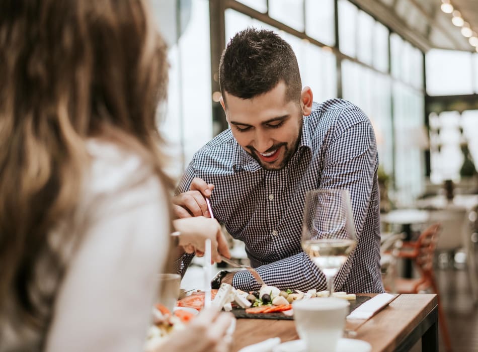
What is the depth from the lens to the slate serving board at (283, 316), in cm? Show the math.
Edge pixels: (233, 314), (371, 298)
Physical size across the view ≈ 29.9 cm
Size in pixels = √((371 - 233)² + (314 - 298)²) = 139 px
Focal length ≈ 590 px
Depth = focal length × physical size / size in pixels = 590 × 29.9 / 139 = 126.9 cm
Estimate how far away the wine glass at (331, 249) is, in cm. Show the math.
Edge pixels: (329, 189), (329, 296)
Physical size across the view ≈ 20.6 cm
Size in pixels = 296 - 189 = 107 px
Depth = focal length × physical size / size in pixels = 590 × 20.6 / 107 = 113.6 cm
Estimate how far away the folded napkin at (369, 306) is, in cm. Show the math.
Edge pixels: (347, 318), (397, 294)
Physical size across the view ≈ 12.3 cm
Size in pixels = √((397 - 347)² + (318 - 294)²) = 55 px
Depth = focal length × physical size / size in pixels = 590 × 12.3 / 55 = 131.9 cm
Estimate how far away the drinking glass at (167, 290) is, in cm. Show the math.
Edge pixels: (174, 273), (170, 311)
Physical size across the view ≈ 7.6 cm
Size in pixels = √((174 - 170)² + (311 - 273)²) = 38 px
Depth = focal length × physical size / size in pixels = 590 × 7.6 / 38 = 118.0 cm
